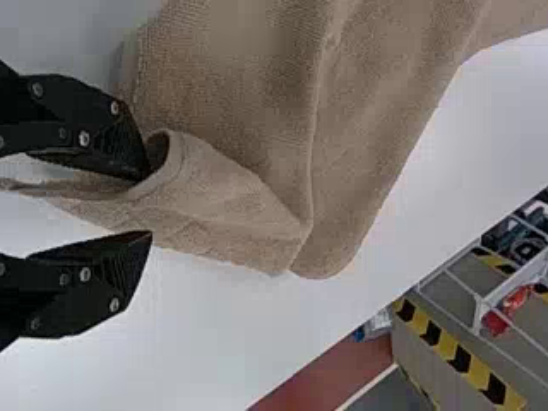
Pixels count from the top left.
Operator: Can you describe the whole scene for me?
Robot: A black two-fingered gripper is at the left, next to a crumpled beige towel on a white surface. Beyond the edge of the surface, at the lower right, there is a floor with reddish and grey areas, black and yellow striped edging, and a pale metal frame with a red object near it.
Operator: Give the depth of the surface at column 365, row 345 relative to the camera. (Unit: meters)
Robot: About 2.378 metres.
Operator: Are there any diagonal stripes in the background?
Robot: Yes, black and yellow ones.
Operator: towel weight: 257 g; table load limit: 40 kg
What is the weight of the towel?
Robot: The towel weighs 257 g.
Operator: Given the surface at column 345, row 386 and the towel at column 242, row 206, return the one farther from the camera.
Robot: The surface at column 345, row 386.
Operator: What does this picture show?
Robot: It shows a black robot gripper beside a beige towel on a white tabletop, with a workshop-like area in the background.
